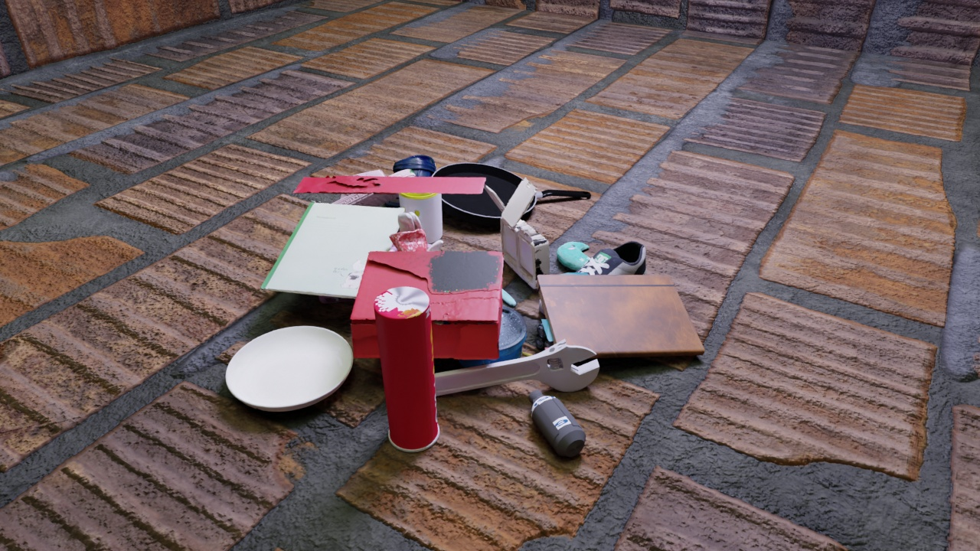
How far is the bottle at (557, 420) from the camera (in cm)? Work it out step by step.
Opposite edges: (531, 391), (579, 454)
Physical size across the line of sight ~ 10.6 cm
Size in the image = sqrt((579 - 531)**2 + (454 - 391)**2) = 79 px
Focal length ~ 700 px
Depth = focal length * physical size / size in the image = 700 * 10.6 / 79 = 93.9 cm
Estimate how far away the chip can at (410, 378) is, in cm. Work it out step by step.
Opposite edges: (399, 287), (418, 452)
Physical size across the line of sight ~ 21.2 cm
Size in the image = sqrt((418 - 399)**2 + (452 - 287)**2) = 166 px
Depth = focal length * physical size / size in the image = 700 * 21.2 / 166 = 89.4 cm
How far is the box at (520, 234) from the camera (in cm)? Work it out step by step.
Opposite edges: (487, 185), (536, 288)
Physical size across the line of sight ~ 20.1 cm
Size in the image = sqrt((536 - 487)**2 + (288 - 185)**2) = 114 px
Depth = focal length * physical size / size in the image = 700 * 20.1 / 114 = 123.4 cm
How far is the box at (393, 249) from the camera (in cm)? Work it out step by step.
Opposite edges: (319, 300), (442, 240)
Physical size across the line of sight ~ 23.9 cm
Size in the image = sqrt((442 - 319)**2 + (300 - 240)**2) = 137 px
Depth = focal length * physical size / size in the image = 700 * 23.9 / 137 = 122.1 cm
